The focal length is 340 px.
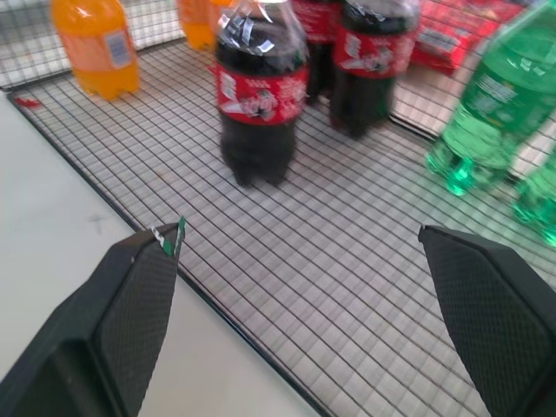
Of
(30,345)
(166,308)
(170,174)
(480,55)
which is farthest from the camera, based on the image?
(170,174)

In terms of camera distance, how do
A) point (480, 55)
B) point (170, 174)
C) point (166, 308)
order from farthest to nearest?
point (170, 174) → point (480, 55) → point (166, 308)

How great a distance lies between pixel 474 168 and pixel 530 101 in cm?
6.5

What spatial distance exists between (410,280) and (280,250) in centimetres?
9.4

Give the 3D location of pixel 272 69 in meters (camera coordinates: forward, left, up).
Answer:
(0.215, 0.002, 0.087)

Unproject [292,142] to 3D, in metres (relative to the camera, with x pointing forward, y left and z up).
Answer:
(0.270, -0.014, 0.052)

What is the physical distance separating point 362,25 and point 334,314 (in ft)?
0.70

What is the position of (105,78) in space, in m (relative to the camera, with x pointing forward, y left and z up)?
(0.333, 0.167, 0.128)

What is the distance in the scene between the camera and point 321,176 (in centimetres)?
30.5

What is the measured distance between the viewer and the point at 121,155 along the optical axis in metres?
0.31

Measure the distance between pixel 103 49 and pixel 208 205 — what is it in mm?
183

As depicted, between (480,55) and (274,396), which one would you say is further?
(480,55)

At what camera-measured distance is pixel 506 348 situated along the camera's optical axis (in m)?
0.07

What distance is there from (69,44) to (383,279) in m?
0.33

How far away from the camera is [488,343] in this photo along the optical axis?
0.228 ft

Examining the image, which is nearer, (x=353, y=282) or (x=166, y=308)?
(x=166, y=308)

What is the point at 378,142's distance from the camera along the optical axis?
0.34 meters

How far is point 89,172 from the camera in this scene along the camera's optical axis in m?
0.29

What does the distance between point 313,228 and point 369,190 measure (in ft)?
0.23

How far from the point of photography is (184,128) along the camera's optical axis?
1.117ft

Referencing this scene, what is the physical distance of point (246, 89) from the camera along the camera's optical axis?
21.8 cm

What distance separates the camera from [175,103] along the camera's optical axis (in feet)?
1.21

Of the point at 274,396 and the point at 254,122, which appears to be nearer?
the point at 274,396
